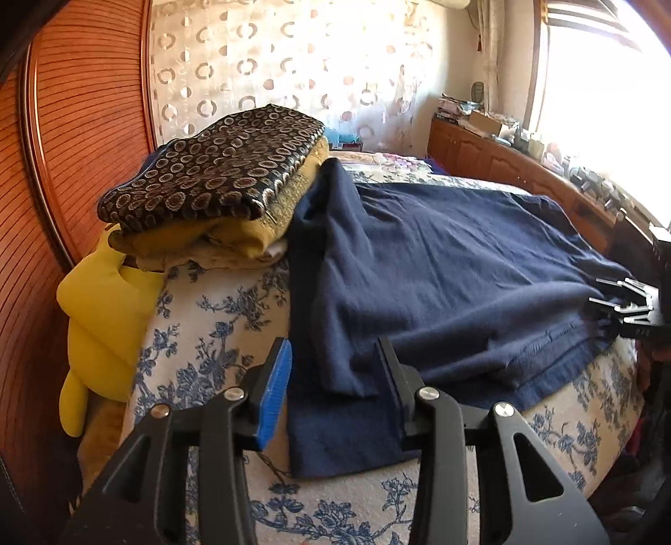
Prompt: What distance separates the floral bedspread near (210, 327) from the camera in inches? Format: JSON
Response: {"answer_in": 6.6}

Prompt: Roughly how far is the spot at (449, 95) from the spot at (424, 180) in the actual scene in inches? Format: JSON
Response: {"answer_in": 85.5}

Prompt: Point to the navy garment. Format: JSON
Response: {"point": [440, 268]}

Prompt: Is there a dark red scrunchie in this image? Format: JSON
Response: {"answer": false}

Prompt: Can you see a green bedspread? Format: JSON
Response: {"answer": false}

